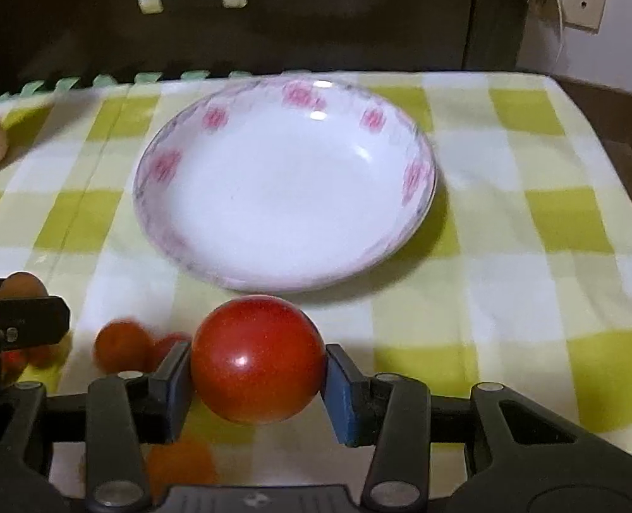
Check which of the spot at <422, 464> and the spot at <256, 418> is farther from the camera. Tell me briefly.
The spot at <256, 418> sits farther back.
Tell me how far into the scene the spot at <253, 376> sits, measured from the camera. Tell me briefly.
Roughly 4.6 inches.
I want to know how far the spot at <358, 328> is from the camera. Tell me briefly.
Close to 9.6 inches.
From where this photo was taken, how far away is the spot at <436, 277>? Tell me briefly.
Depth: 10.3 inches.
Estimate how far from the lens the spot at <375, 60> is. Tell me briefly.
Somewhere near 14.7 inches.
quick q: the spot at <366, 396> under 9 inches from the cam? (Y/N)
Y
